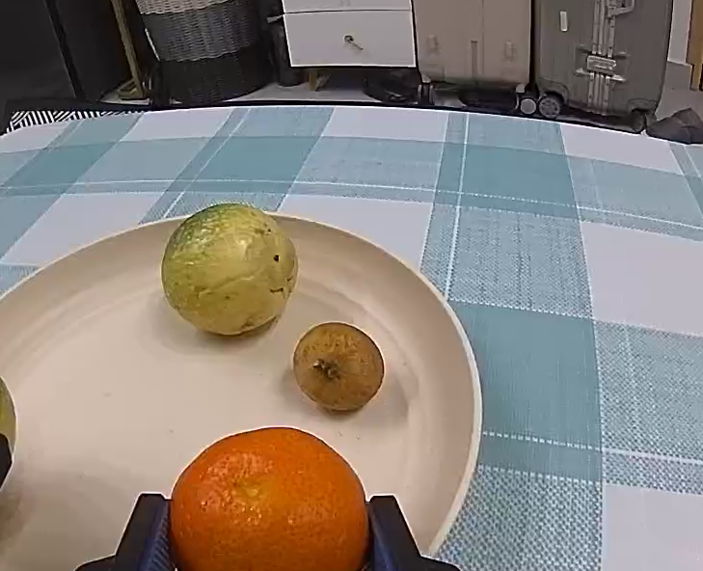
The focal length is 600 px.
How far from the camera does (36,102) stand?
176.0cm

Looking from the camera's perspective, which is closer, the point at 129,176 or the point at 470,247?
the point at 470,247

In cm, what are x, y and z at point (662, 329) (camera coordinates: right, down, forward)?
(12.8, 1.3, 21.8)

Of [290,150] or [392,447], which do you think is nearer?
[392,447]

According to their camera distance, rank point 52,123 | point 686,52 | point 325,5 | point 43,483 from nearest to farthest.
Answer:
point 43,483 < point 52,123 < point 325,5 < point 686,52

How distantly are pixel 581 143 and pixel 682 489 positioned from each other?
24.4 cm

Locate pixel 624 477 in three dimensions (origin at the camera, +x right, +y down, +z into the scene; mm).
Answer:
(89, 57, 168)

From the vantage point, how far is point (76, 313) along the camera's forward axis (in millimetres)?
241

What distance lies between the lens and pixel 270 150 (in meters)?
0.364

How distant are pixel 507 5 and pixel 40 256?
141.5cm

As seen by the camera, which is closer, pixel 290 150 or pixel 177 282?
pixel 177 282

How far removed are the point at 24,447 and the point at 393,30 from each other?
5.027ft

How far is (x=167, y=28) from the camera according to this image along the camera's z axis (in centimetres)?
158.4

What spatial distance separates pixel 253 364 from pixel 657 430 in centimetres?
14.7

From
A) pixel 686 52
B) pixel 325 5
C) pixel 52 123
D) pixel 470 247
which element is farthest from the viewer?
pixel 686 52

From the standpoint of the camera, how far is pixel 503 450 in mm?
180

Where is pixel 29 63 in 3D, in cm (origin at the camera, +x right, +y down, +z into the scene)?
(-102.9, -78.4, 166.7)

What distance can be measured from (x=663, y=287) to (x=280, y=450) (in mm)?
203

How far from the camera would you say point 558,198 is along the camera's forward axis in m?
0.296

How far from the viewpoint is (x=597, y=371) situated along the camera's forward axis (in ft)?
0.667

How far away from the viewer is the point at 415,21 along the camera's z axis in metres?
1.466

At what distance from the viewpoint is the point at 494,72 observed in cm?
149.9

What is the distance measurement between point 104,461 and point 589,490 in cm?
16.0
